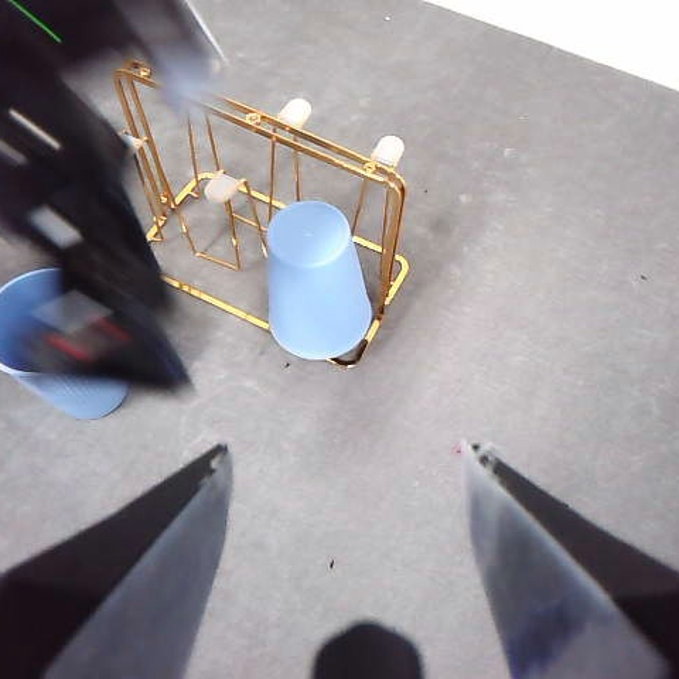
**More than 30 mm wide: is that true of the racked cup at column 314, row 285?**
yes

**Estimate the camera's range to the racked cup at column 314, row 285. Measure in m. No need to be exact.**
0.42 m

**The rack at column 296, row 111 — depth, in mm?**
496 mm

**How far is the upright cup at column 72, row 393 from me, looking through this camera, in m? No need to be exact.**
0.45 m

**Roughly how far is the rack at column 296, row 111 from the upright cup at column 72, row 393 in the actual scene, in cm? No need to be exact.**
27 cm

